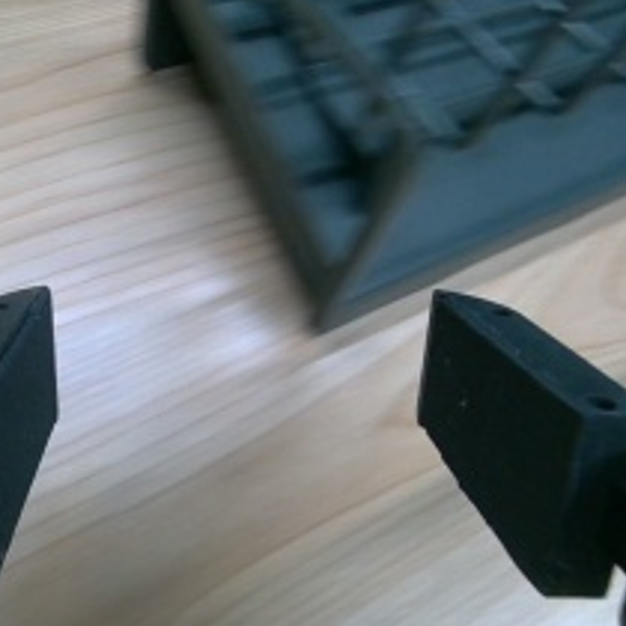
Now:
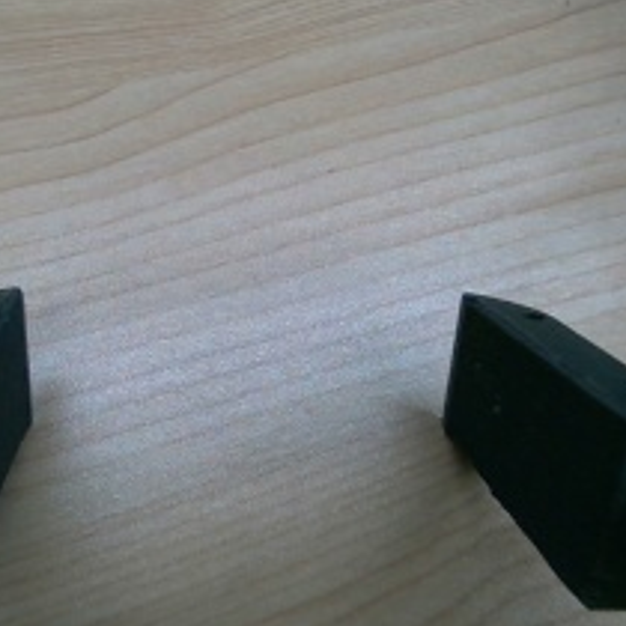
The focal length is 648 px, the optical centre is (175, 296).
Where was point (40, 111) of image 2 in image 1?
out of view
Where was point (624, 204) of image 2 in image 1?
[60, 241]
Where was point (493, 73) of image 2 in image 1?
out of view
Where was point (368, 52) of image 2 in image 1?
out of view
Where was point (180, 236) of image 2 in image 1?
out of view
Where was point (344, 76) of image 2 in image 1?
out of view
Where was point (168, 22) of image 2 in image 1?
out of view
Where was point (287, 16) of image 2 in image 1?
out of view
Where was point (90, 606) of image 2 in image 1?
out of view
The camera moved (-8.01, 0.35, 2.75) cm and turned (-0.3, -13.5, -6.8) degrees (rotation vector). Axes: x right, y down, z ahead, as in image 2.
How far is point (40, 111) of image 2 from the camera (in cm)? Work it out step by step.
Match in image 1: out of view, so can't triangulate
Depth ≈ 13.9 cm
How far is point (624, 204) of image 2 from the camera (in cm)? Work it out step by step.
Match in image 1: (60, 241)
Lens distortion: small
Without the rotation = (60, 241) rotated by (0.3, 13.5, 6.8) degrees = (221, 234)
Shift in x = 221 - 624 = -403 px
Pixels from centre = 221 - 175 = 46 px
Depth = (focal length * move right - pixels from centre * move ahead) / shift = (648 * (-8.01) - 46 * 2.75) / (-403) = (-5190.48 - 126.5) / (-403) = -5316.98 / (-403) = 13.2 cm
